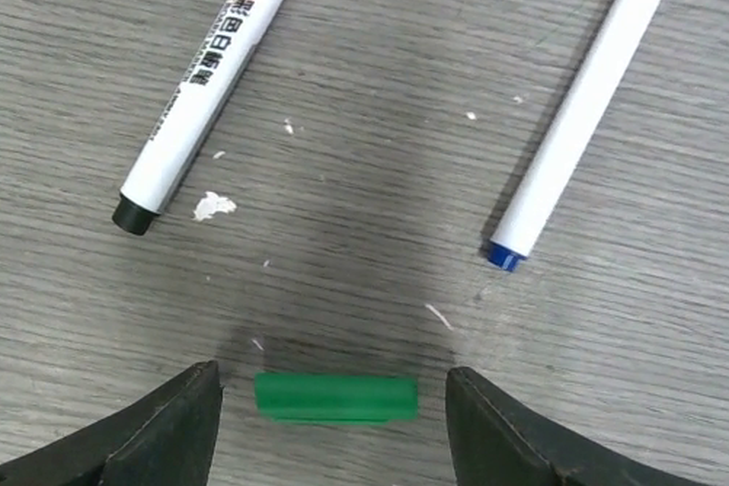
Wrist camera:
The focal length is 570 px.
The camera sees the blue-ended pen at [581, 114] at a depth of 133 mm.
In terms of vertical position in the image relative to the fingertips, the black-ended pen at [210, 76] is further up.
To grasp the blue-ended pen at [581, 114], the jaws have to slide right.
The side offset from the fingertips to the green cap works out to 1 mm right.
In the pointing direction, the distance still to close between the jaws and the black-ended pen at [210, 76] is 40 mm.
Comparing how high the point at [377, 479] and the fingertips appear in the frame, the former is lower.
